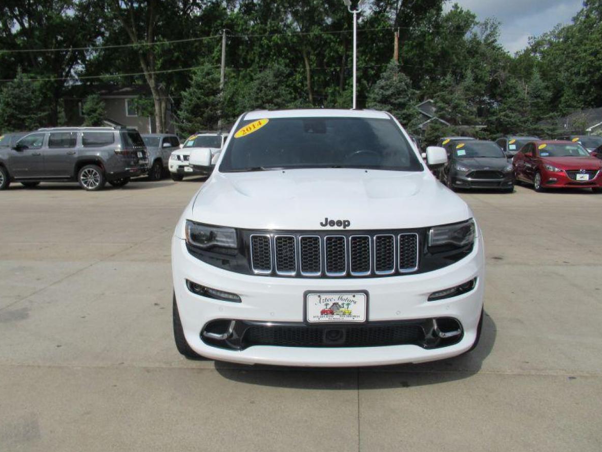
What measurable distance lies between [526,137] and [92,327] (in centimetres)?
2389

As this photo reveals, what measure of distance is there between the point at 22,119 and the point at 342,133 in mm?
41332

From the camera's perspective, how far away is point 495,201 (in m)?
14.5

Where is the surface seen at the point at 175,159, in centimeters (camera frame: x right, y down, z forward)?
(-457, -242, 2072)

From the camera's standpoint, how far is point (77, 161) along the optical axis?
17216 mm

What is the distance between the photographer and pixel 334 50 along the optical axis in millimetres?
49659

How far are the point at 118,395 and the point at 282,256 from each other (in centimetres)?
136

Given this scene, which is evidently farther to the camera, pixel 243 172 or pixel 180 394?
pixel 243 172

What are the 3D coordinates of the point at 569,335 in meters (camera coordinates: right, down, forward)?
(2.13, 0.87, 4.48)

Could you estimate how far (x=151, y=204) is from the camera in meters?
13.5

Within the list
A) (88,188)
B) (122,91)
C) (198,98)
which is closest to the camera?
(88,188)

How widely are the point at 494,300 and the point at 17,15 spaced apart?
50196 millimetres

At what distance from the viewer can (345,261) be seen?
3186mm

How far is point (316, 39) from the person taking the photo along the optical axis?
4908cm

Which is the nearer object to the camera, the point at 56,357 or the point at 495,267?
the point at 56,357

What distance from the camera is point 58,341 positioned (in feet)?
14.4

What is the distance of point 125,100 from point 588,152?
153 ft

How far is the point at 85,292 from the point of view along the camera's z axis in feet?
18.8

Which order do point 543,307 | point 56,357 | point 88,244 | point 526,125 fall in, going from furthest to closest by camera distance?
1. point 526,125
2. point 88,244
3. point 543,307
4. point 56,357

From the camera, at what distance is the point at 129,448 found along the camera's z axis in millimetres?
2872

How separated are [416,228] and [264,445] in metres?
1.45

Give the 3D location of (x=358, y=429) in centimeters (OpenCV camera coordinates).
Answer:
(31, 110, 305)
